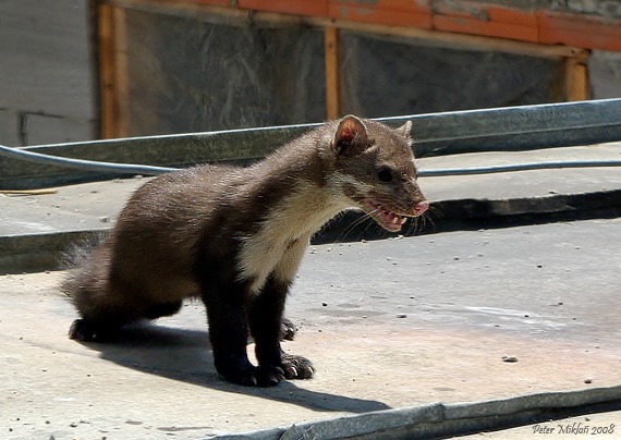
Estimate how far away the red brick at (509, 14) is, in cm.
1135.9
